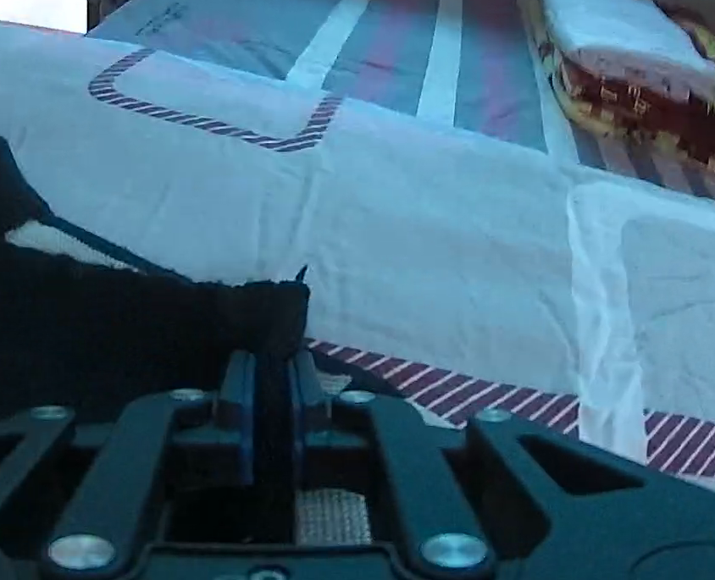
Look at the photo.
camera proximity the spot at (401, 207) vs the spot at (97, 268) - The spot at (97, 268)
the spot at (680, 279)/the spot at (221, 55) closer to camera - The spot at (680, 279)
the spot at (185, 170)/the spot at (387, 334) closer to camera - The spot at (387, 334)
